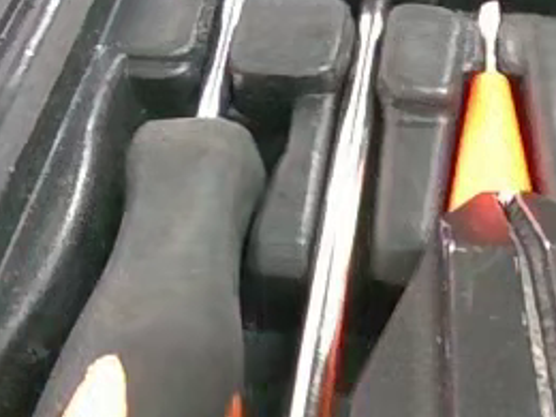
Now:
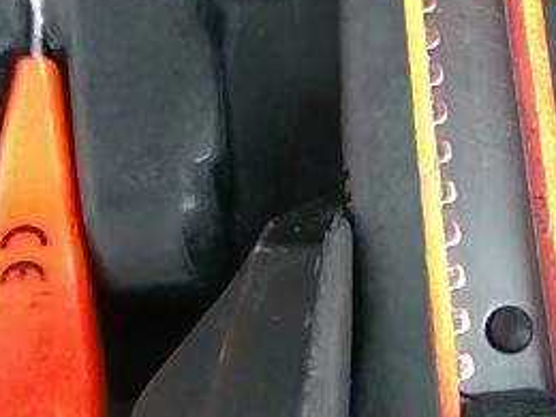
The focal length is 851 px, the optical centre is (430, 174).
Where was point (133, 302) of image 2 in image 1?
out of view
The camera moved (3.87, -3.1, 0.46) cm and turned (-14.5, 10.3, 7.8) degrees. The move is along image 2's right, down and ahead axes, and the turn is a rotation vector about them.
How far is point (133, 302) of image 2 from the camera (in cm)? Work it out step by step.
Same point in image 1: out of view, so can't triangulate
Depth by eye ≈ 11.3 cm
